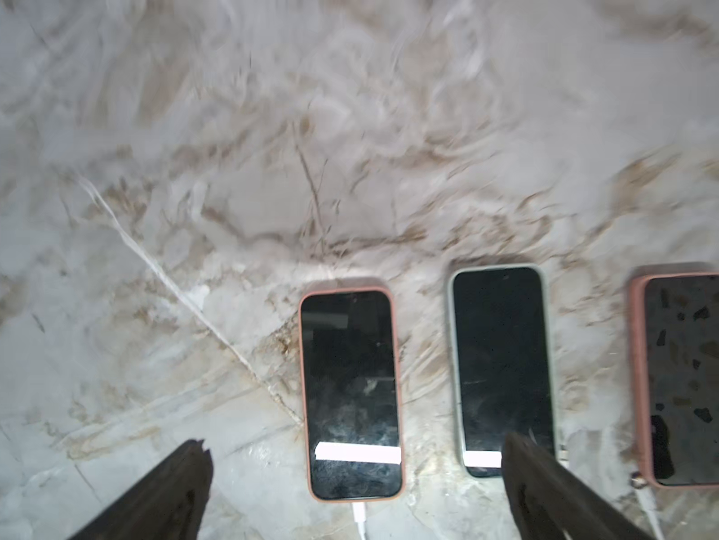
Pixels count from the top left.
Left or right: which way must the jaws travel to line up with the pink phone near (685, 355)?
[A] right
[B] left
A
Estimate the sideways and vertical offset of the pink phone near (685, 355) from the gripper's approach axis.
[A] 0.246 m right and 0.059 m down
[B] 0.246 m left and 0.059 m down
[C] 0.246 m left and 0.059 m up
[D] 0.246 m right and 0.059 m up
A
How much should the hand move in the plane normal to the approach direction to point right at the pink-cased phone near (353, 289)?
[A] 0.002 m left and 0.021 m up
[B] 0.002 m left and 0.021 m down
B
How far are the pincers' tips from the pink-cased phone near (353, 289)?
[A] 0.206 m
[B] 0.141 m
B
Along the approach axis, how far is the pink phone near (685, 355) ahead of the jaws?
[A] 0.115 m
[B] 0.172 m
A
